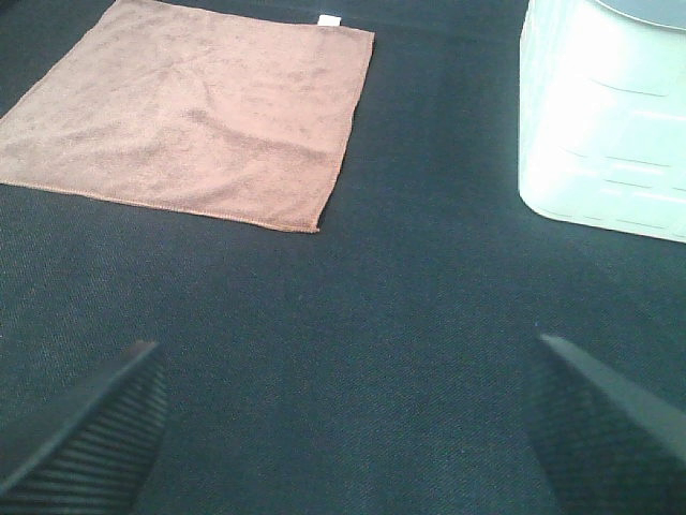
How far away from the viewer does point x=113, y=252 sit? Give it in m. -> It's roughly 0.437 m from the lens.
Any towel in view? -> Yes
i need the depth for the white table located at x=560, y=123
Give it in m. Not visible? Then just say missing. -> missing
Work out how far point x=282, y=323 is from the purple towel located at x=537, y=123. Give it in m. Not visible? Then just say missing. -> missing
